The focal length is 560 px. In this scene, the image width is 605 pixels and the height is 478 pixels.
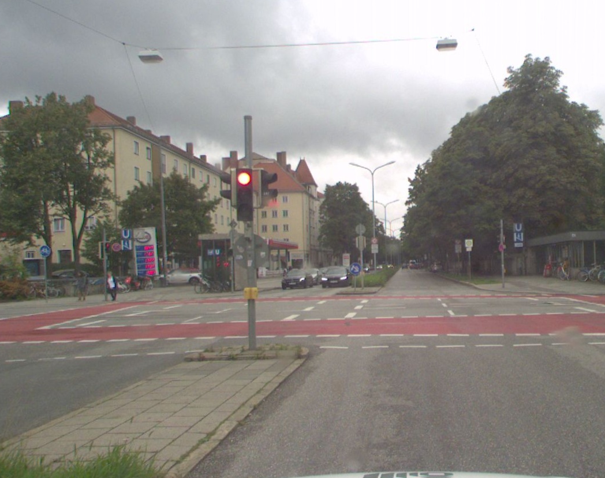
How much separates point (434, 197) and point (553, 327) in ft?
115

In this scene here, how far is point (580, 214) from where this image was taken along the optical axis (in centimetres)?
4370

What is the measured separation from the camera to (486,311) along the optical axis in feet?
53.2

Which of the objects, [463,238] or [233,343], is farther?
[463,238]

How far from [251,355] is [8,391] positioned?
3228 mm

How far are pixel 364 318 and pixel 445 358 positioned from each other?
6.77 meters

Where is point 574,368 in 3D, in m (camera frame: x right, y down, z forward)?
(3.92, 1.84, 7.45)

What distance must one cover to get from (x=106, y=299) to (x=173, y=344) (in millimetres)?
21285

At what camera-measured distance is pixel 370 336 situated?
1146 centimetres

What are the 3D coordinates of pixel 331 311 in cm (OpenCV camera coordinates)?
(107, 238, 1858)

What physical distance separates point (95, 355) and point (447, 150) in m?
46.0

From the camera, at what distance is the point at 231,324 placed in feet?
51.1

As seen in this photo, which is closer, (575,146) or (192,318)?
(192,318)

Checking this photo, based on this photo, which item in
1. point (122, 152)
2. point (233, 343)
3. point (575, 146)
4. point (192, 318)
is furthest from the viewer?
point (122, 152)

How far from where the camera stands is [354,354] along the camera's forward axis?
9381mm

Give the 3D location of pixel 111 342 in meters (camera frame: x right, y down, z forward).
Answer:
(-4.07, 2.29, 13.23)

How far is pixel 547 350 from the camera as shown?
883 cm

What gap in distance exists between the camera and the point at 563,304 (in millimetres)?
17569

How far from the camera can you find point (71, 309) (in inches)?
1038

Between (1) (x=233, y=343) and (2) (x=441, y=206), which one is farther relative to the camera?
(2) (x=441, y=206)

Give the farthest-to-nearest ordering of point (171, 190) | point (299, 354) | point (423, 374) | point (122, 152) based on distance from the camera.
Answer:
point (122, 152) > point (171, 190) > point (299, 354) > point (423, 374)

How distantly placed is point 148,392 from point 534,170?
139 feet

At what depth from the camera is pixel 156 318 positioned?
19.1 meters
